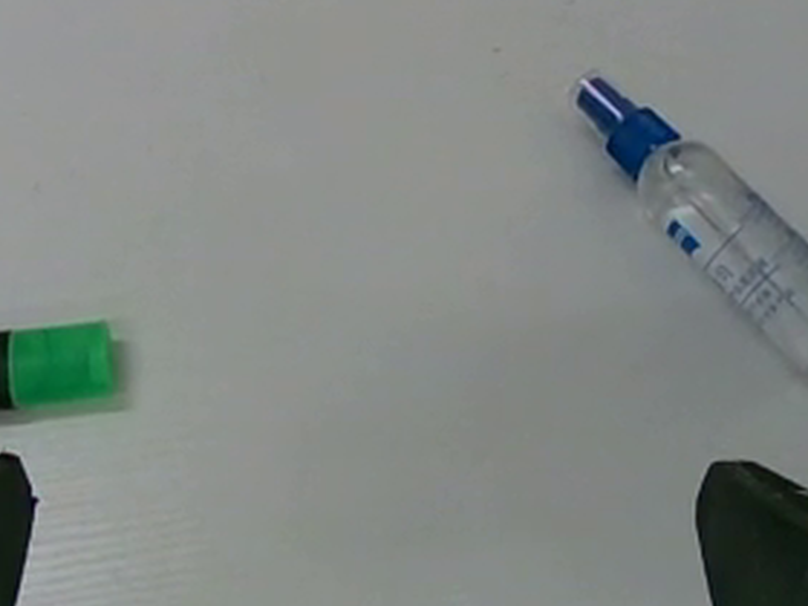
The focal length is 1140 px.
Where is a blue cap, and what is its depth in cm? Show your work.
Pixel: (642, 142)
Endpoints: (580, 80), (651, 152)
Span in pixels = sqrt((651 - 580)^2 + (152 - 80)^2) = 101 px
Actual span: about 3.8 cm
Depth = focal length * actual span / span in pixels = 1140 * 3.8 / 101 = 42.9 cm
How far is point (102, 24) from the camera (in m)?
0.445
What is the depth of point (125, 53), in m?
0.439
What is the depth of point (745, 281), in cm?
38.5
